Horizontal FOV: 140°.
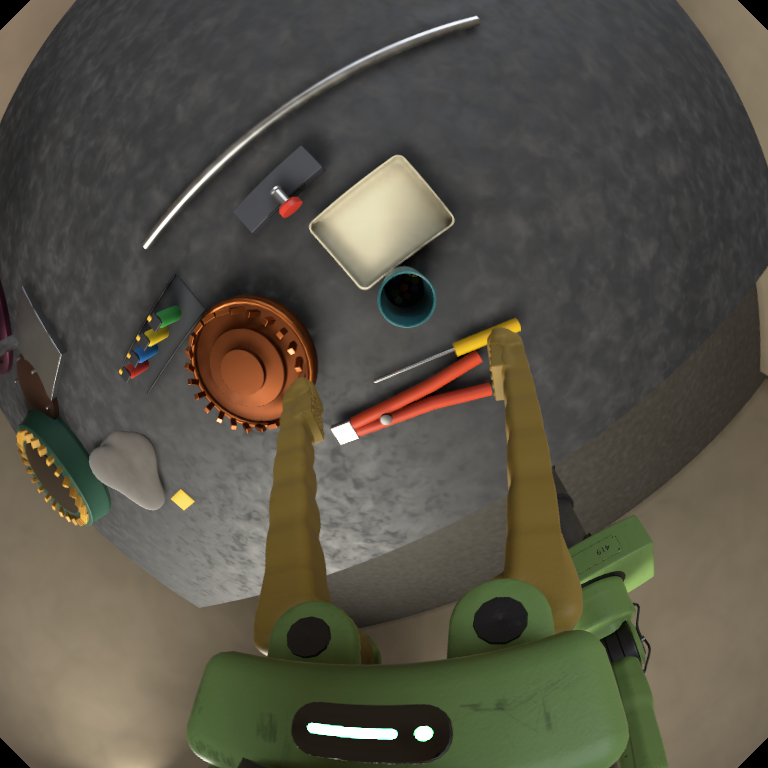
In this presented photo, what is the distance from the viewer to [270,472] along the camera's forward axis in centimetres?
61.9

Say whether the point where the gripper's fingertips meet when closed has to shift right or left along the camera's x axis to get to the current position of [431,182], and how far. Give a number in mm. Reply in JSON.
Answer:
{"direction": "right", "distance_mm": 58}

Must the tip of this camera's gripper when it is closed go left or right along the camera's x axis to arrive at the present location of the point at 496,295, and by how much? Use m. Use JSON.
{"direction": "right", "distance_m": 0.164}

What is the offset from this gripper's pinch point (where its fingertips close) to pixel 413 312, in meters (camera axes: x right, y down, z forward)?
(0.030, -0.091, 0.247)

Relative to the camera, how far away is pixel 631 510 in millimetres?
1828

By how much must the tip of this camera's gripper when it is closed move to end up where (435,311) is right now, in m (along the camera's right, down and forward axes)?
(0.069, -0.104, 0.295)

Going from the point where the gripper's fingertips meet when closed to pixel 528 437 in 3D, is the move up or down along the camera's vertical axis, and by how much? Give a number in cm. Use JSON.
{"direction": "down", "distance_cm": 2.2}

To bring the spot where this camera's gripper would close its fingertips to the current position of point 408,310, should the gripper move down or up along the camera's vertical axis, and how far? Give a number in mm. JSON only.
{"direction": "up", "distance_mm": 98}

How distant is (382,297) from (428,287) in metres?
0.061

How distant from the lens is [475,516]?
5.907ft

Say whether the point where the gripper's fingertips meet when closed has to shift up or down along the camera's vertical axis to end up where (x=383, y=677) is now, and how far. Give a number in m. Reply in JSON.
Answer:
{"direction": "down", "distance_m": 0.042}

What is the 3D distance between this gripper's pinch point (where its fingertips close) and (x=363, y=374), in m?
0.347

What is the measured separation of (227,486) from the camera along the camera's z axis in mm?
648

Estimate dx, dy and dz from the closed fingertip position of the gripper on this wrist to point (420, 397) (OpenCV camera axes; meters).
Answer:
(0.050, 0.029, 0.339)

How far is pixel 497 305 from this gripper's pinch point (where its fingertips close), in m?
0.352

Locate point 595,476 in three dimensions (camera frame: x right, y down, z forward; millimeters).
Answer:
(1376, 602, 1665)

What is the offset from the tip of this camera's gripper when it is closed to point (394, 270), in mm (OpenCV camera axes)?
(4, -144, 225)

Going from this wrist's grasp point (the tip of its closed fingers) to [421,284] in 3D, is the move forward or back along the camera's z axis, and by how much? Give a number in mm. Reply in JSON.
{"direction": "forward", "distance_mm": 270}

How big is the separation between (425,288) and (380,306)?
10.6 centimetres

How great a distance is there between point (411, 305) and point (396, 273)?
4.67 inches
